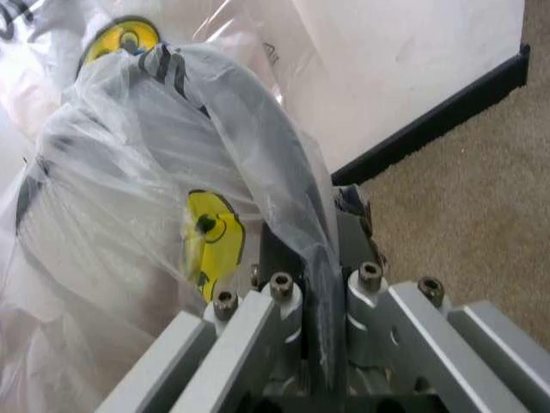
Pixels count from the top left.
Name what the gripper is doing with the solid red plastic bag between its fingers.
Holding it, but it's translucent whitish, not red.

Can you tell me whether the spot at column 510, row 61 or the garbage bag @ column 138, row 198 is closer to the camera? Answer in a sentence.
Measured from the camera, the closer of the spot at column 510, row 61 and the garbage bag @ column 138, row 198 is the garbage bag @ column 138, row 198.

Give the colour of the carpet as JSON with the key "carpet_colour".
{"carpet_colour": "brown"}

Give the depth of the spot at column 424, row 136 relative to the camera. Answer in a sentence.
Looking through the camera, the spot at column 424, row 136 is about 50.1 cm away.

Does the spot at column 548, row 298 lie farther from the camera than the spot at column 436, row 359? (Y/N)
Y

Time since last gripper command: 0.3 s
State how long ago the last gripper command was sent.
The last gripper command was sent 0.3 s ago.

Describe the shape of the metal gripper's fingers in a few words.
Long, straight bars

